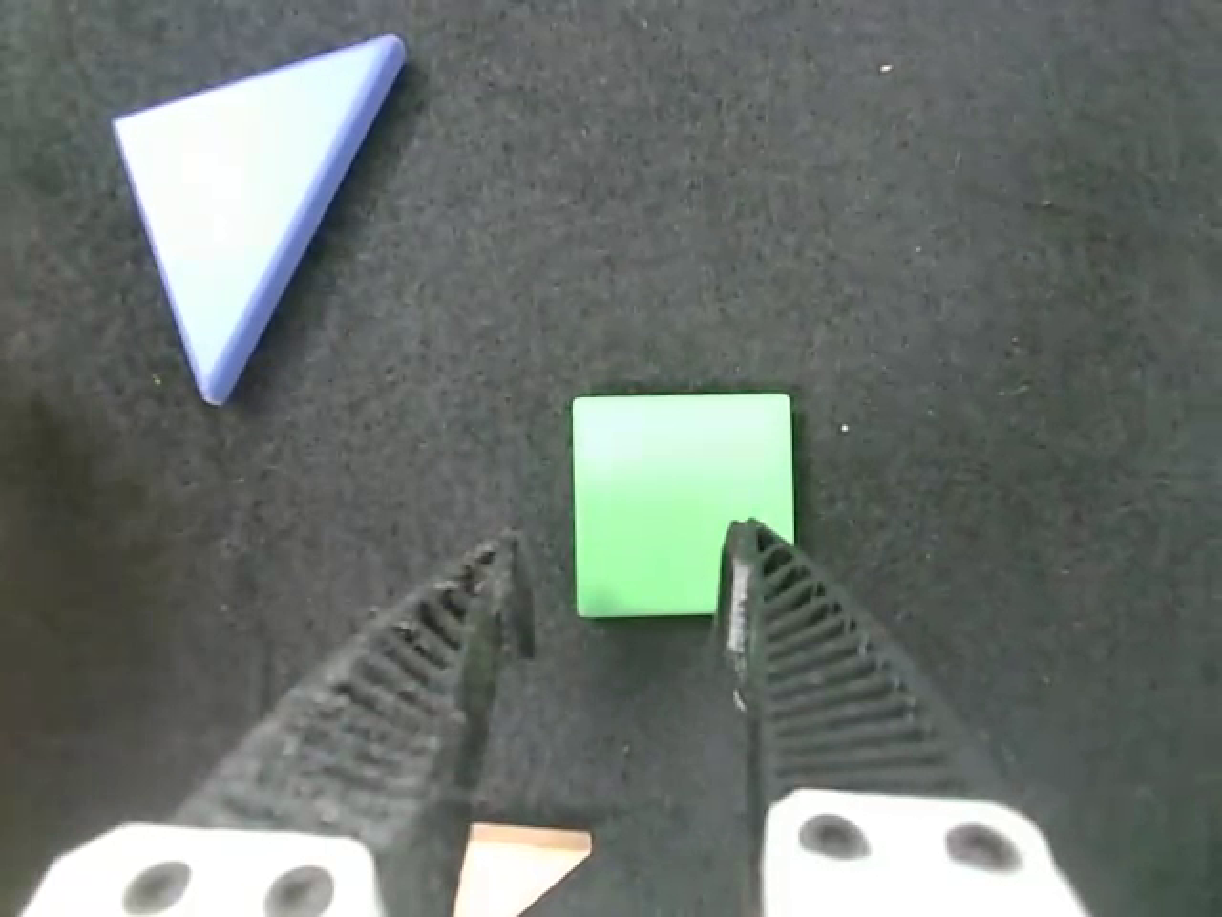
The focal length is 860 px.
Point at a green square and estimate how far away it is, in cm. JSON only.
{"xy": [669, 467], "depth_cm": 14.0}
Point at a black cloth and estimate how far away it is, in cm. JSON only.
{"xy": [930, 218], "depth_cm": 14.9}
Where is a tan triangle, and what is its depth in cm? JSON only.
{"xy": [516, 864], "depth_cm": 14.0}
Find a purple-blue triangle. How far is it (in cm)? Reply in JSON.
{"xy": [239, 163], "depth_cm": 14.1}
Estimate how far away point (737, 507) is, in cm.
14.0
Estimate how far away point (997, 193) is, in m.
0.149
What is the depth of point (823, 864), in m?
0.073
